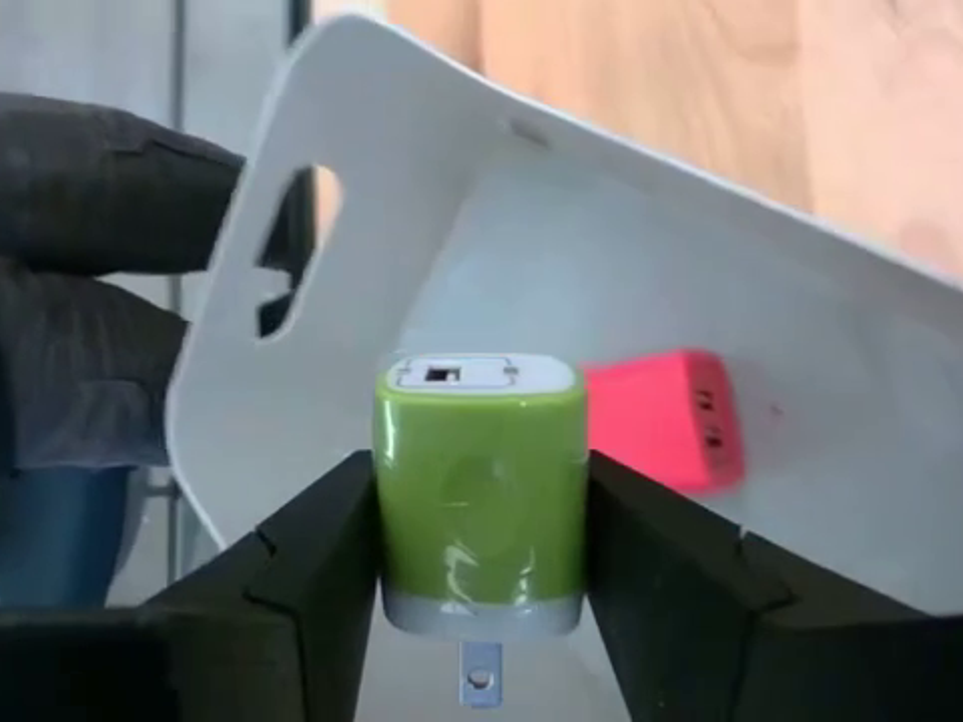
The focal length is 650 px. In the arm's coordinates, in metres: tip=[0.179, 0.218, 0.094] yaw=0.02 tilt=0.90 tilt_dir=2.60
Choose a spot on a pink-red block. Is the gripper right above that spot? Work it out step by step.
Pink-red block: pixel (661, 420)
Spot straight below the gripper: (685, 452)
Gap right in the image ≈ 0.010 m (measured parallel to the ground, though from here the point appears left of the landing spot)
Gap up in the image ≈ 0.009 m
Image right, in the arm's axes = (cos(yaw), sin(yaw)) = (cos(0.02), sin(0.02)) = (1.000, 0.020)
Image up, in the arm's axes = (-sin(yaw), cos(yaw)) = (-0.020, 1.000)
Move = gap right × image right + gap up × image up = 0.010 × (1.000, 0.020) + 0.009 × (-0.020, 1.000) = (0.010, 0.009) m
Target = tip + move = (0.179, 0.218) + (0.010, 0.009) = (0.189, 0.227) m
Distance to move = √(0.010² + 0.009²) = 0.013 m
Lined up (within 0.02 m)? 0.013 < 0.02, so yes
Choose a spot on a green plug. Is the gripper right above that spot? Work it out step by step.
Green plug: pixel (480, 494)
Spot straight below the gripper: (685, 452)
Gap right in the image ≈ 0.019 m (measured parallel to the ground, though from here the point appears left of the landing spot)
Gap up in the image ≈ 0.001 m
Image right, in the arm's axes = (cos(yaw), sin(yaw)) = (cos(0.02), sin(0.02)) = (1.000, 0.020)
Image up, in the arm's axes = (-sin(yaw), cos(yaw)) = (-0.020, 1.000)
Move = gap right × image right + gap up × image up = 0.019 × (1.000, 0.020) + 0.001 × (-0.020, 1.000) = (0.019, 0.001) m
Target = tip + move = (0.179, 0.218) + (0.019, 0.001) = (0.198, 0.219) m
Distance to move = √(0.019² + 0.001²) = 0.019 m
Lined up (within 0.02 m)? 0.019 < 0.02, so yes
